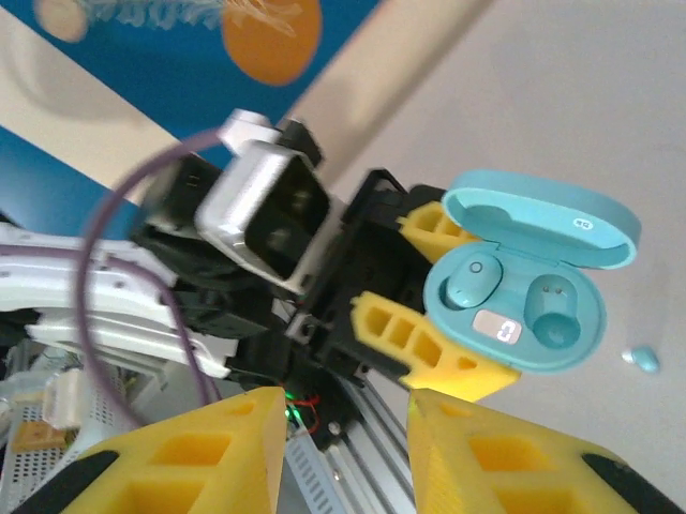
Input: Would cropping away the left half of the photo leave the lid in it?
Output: yes
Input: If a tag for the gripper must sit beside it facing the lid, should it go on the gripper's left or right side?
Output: right
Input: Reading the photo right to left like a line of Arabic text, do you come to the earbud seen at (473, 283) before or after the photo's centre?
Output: before
